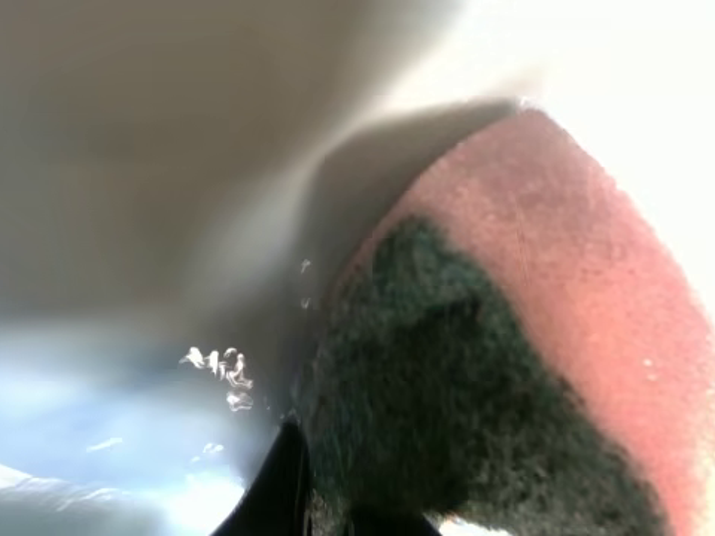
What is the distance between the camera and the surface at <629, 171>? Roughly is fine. About 10 cm.
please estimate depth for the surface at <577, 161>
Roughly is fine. About 9 cm.
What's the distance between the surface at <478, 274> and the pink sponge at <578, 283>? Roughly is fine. About 2 cm.
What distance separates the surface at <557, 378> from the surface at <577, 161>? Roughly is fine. About 4 cm.
